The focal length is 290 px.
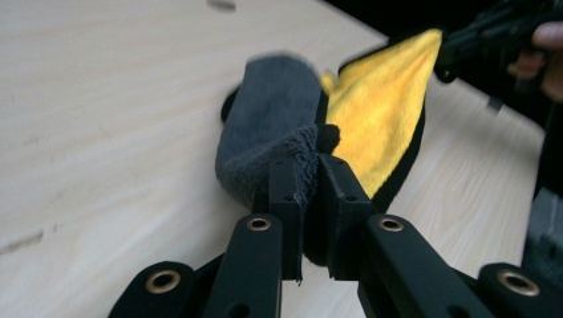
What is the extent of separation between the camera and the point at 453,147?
363mm

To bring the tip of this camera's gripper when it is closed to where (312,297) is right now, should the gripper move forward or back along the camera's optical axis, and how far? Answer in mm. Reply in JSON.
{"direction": "forward", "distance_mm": 77}

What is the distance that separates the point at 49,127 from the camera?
0.226 meters

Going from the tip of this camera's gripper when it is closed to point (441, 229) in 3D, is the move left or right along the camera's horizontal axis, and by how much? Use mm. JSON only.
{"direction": "right", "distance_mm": 136}

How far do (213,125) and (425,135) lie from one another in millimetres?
265

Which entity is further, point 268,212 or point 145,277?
point 268,212

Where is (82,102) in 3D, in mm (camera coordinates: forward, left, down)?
(253, 175, -50)

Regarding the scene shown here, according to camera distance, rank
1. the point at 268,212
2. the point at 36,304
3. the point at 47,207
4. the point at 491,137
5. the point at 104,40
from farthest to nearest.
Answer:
the point at 491,137, the point at 104,40, the point at 47,207, the point at 36,304, the point at 268,212

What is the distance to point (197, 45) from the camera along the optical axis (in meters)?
0.370

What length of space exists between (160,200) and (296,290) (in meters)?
0.115

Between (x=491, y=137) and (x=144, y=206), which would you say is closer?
(x=144, y=206)

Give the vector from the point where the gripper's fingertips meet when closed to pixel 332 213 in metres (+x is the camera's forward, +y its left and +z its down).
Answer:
(-0.030, -0.004, 0.009)

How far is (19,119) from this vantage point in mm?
224

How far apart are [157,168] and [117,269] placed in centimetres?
8.0

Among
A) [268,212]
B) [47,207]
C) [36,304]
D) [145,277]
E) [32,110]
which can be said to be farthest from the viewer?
[32,110]

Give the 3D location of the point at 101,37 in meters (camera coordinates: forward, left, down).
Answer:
(0.328, 0.206, -0.139)

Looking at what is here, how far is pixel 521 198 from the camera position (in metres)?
0.327

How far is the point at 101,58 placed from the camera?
0.302m

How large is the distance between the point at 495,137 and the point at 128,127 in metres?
0.474

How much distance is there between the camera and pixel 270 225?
0.229ft

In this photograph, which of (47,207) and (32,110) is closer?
(47,207)

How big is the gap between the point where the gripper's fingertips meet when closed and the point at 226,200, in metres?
0.125

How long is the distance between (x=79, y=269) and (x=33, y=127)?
5.10 inches

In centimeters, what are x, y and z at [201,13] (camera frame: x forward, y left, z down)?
(43.9, 12.1, -22.2)

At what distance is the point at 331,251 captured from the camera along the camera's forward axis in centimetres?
8.2

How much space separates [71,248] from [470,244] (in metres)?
0.311

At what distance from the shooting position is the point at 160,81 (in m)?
0.301
